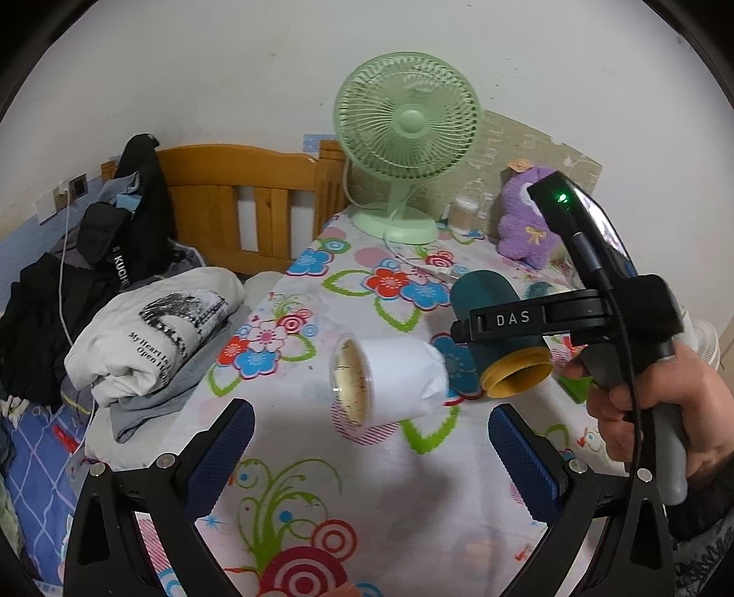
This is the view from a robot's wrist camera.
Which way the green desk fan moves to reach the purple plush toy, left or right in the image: right.
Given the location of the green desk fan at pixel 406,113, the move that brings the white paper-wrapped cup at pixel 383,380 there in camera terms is 41 millimetres to the right, 317 millimetres up and 125 millimetres forward.
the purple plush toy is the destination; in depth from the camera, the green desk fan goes farther
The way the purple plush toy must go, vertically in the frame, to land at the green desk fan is up.
